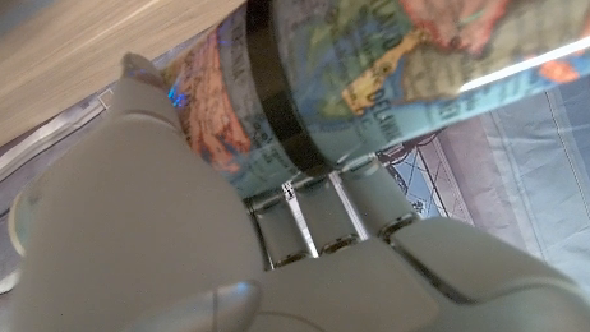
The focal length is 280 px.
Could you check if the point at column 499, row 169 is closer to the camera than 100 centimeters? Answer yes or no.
yes

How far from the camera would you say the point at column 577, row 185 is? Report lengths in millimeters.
580 millimeters

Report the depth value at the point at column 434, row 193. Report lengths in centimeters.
54.9 centimeters

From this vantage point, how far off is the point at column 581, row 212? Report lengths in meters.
0.589 meters

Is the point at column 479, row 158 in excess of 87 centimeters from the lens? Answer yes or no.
no

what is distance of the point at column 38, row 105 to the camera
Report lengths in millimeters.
371 millimeters

